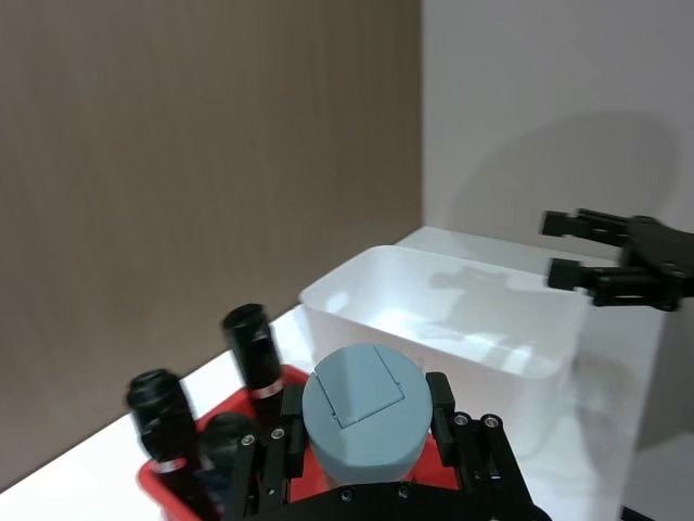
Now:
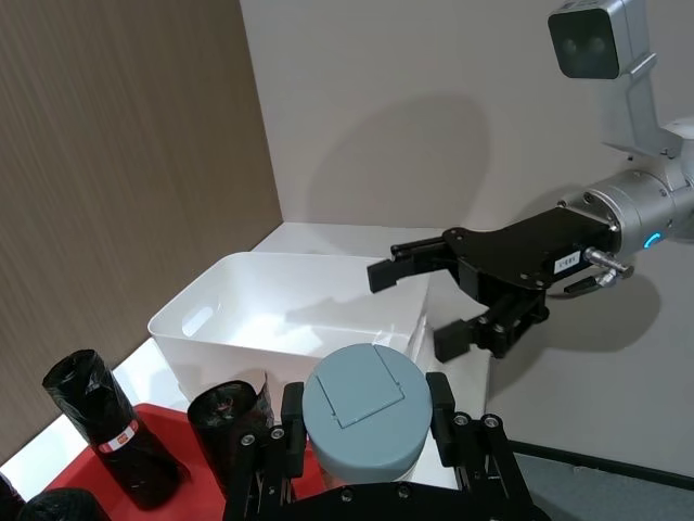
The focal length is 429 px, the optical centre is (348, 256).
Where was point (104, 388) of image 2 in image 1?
[267, 340]
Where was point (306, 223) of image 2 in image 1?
[446, 229]
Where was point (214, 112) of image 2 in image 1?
[380, 110]
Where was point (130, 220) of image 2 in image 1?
[294, 200]
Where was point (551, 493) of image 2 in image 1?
out of view
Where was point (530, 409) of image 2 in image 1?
[675, 485]
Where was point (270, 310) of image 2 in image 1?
[406, 306]
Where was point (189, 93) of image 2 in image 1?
[362, 90]
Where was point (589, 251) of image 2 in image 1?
out of view
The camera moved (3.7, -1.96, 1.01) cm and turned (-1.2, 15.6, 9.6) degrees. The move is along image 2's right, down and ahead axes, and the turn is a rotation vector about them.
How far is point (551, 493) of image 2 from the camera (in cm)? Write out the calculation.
Same point in image 1: out of view, so can't triangulate
Depth: about 107.9 cm
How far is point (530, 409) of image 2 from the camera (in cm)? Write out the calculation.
Same point in image 1: (675, 485)
Lens distortion: small
Corrected for the turn = (675, 485) rotated by (1.2, -15.6, -9.6) degrees = (543, 401)
Disparity in x = 543 - 530 = 13 px
Pixels from centre = 543 - 348 = 195 px
Depth = (focal length * move right - pixels from centre * move ahead) / disparity = (429 * 3.7 - 195 * 1.01) / 13 = (1587.3 - 196.95) / 13 = 1390.35 / 13 = 106.9 cm
